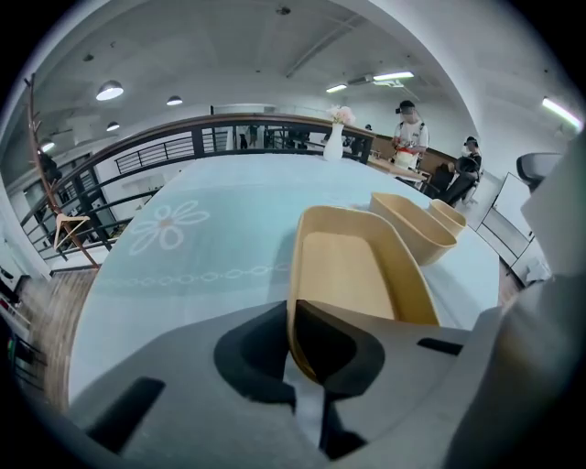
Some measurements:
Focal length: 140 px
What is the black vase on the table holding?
The vase is white; it holds pale pink flowers.
camera to the white vase @ <330, 147> distance pls
Measure in millimetres.
The white vase @ <330, 147> is at a depth of 634 millimeters.
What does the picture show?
A gripper holds the edge of a yellowish rectangular container on a pale blue table, with more containers, a vase of flowers, a railing and two people beyond.
I'd like to know how much farther the surface at <350, 237> is than the surface at <384, 291> from where the camera is. Measure in millimetres.
The surface at <350, 237> is more remote from the camera than the surface at <384, 291> by 49 millimeters.
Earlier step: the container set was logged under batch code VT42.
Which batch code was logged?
VT42
